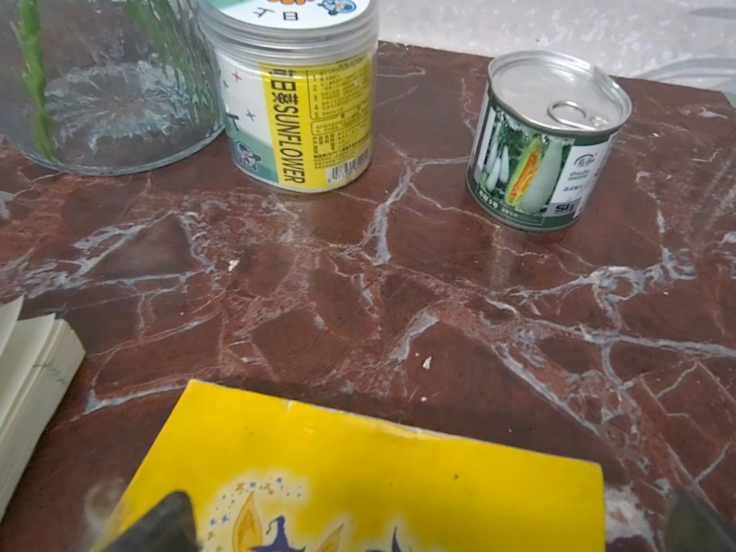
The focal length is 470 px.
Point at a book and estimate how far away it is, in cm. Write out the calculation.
Pixel: (384, 538)
Edge pixels: (109, 519), (604, 519)
Span in the image = 604 − 109 = 495 px
True span ≈ 15.3 cm
Distance = focal length × true span / span in the image = 470 × 15.3 / 495 = 14.5 cm
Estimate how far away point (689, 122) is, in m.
0.372
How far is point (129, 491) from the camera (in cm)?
14.4
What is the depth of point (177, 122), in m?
0.258
